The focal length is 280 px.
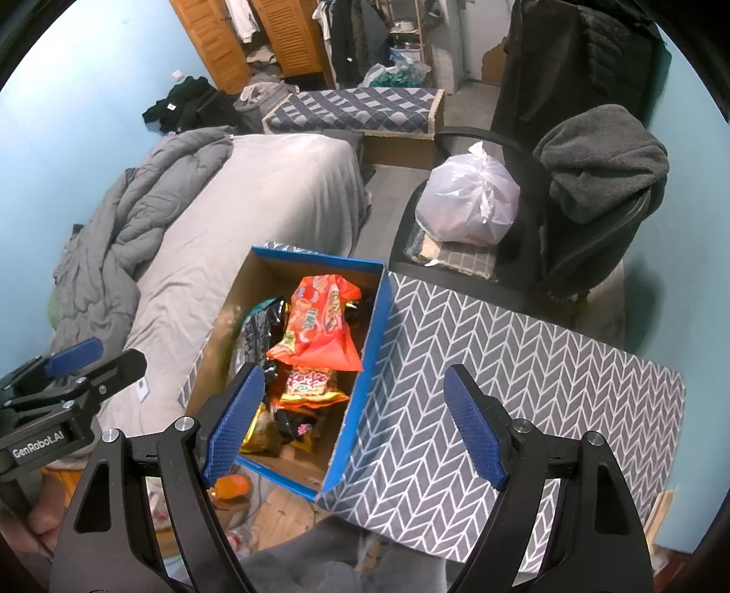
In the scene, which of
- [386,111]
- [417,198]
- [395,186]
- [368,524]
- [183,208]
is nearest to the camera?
[368,524]

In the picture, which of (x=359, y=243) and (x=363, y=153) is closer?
(x=359, y=243)

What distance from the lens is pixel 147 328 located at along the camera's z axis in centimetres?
91.1

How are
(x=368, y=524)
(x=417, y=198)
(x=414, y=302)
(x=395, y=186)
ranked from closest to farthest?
(x=368, y=524) → (x=414, y=302) → (x=417, y=198) → (x=395, y=186)

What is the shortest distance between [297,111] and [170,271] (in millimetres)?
1304

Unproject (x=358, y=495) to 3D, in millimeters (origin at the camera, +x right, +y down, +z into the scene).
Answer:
(7, 289, 334)

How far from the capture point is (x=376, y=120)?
1.316m

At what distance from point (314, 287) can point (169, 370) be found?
77.8 centimetres

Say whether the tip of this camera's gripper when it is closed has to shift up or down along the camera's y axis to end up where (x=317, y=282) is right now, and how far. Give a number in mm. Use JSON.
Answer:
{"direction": "up", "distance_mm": 54}

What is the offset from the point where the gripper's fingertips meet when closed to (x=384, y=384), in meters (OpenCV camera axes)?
(0.044, 0.095, 0.271)

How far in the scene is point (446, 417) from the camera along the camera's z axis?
0.360 metres

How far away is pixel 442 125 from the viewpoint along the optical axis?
4.921 feet

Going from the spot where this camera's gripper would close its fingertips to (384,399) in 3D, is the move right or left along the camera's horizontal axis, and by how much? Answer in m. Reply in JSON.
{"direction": "right", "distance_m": 0.044}

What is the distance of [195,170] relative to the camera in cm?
114.9

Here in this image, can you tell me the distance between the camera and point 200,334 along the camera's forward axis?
0.835 metres

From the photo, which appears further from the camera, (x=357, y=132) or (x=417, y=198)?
(x=357, y=132)

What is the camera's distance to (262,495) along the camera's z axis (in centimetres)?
95.3

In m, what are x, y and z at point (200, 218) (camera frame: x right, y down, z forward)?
(-0.690, -0.346, 1.100)

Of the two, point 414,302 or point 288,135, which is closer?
point 414,302

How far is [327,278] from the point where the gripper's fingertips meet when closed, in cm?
24.5

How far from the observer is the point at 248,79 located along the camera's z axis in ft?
6.188

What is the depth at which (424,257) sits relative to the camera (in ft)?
2.236

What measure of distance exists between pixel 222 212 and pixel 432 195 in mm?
873

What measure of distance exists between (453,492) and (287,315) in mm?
339

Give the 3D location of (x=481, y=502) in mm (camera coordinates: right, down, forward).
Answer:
(181, 294, 289)

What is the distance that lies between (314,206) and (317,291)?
31.43 inches

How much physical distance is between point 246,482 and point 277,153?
149.3 cm
